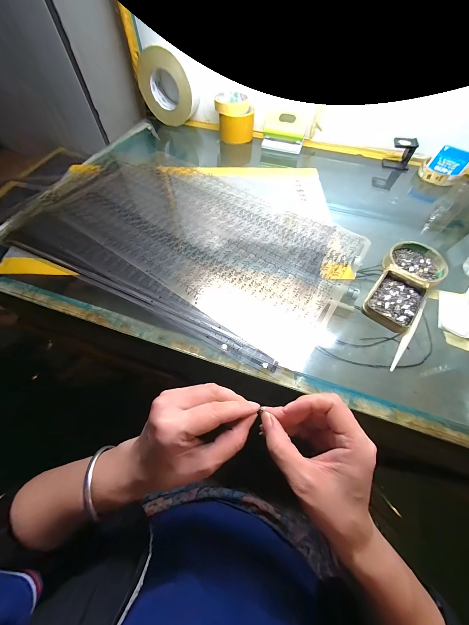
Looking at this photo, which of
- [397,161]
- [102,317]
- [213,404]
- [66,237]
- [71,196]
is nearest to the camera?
[213,404]

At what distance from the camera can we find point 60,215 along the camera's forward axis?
39.5 centimetres

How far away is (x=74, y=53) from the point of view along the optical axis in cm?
63.2

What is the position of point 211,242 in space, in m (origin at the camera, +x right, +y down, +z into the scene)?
(-0.040, -0.120, 0.368)

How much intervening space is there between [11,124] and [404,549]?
221.8 centimetres

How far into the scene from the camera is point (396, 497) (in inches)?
31.15

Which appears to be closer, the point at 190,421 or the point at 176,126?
the point at 190,421

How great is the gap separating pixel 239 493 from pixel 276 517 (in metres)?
0.064

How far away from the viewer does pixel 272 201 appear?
0.435 m

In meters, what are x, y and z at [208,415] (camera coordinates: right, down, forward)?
(-0.021, 0.082, 0.172)

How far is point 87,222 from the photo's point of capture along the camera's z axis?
385 mm

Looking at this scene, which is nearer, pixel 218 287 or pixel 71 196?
pixel 218 287

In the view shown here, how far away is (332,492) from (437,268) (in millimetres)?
375

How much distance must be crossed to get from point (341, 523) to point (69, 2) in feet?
3.796

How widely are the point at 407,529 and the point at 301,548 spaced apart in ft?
2.489

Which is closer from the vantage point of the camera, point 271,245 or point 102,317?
point 102,317

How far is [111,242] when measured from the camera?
0.361 meters

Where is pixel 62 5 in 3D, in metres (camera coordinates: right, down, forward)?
(-0.446, -0.800, 0.560)

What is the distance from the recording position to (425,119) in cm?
60.3

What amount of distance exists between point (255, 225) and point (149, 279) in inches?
8.26

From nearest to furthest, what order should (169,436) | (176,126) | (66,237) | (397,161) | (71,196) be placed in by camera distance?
(169,436) < (66,237) < (71,196) < (397,161) < (176,126)

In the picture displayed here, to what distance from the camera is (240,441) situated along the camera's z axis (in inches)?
7.26

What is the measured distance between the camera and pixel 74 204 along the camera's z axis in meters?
0.418
